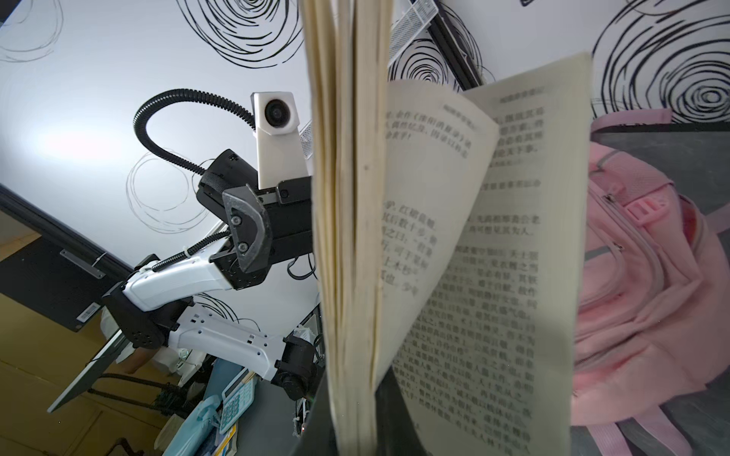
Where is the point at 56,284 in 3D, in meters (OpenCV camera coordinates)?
(-0.812, 0.145, 0.688)

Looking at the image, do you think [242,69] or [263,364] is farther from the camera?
[242,69]

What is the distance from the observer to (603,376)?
0.238 meters

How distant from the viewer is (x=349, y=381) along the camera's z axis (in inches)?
2.41

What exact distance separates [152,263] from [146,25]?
1.688 feet

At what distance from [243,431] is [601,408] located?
2.613 ft

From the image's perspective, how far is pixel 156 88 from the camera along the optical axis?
596 millimetres

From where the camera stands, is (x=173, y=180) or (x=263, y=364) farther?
(x=173, y=180)

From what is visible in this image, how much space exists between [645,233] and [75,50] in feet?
3.417

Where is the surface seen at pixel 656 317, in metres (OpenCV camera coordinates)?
(0.282, 0.080, 0.239)

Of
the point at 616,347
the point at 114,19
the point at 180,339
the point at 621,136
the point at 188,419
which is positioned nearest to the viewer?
the point at 616,347

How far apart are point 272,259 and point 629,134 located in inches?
24.99

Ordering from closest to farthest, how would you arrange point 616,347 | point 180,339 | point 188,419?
point 616,347 → point 180,339 → point 188,419

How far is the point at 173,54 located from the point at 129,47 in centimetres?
8.6

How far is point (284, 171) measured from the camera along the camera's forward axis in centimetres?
24.9

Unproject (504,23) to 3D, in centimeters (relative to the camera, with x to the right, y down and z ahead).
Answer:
(33.0, -42.4, 56.8)

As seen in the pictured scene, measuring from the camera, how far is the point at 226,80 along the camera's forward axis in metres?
0.624

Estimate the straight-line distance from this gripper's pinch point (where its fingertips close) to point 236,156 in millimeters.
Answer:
276

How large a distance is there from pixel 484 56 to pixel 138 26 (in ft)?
2.711

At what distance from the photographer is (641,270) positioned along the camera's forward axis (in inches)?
10.74

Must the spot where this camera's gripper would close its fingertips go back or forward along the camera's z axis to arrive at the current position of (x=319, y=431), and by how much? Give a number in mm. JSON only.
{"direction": "back", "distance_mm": 33}

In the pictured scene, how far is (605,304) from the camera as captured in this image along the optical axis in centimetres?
27.3

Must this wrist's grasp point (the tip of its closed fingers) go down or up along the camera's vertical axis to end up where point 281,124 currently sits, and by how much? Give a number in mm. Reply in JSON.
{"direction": "up", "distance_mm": 137}

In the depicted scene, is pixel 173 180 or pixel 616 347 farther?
pixel 173 180

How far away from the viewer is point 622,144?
454 mm

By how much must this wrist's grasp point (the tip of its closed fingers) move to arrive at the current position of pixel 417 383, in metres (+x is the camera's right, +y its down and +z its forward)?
(0.029, 0.016, 0.021)

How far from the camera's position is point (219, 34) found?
0.596 metres
